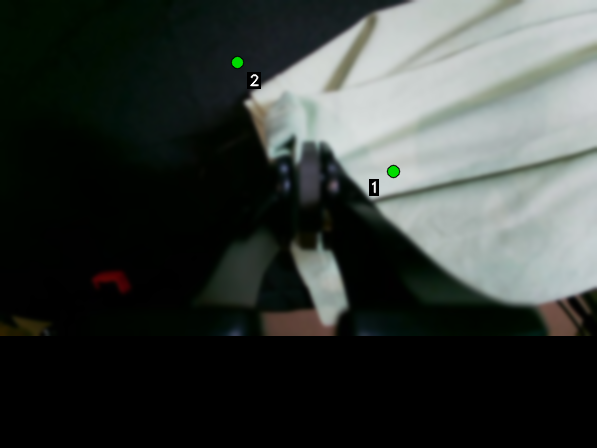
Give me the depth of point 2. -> 15.3 centimetres
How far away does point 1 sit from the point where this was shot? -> 15.0 centimetres
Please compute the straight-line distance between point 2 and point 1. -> 11.4 centimetres
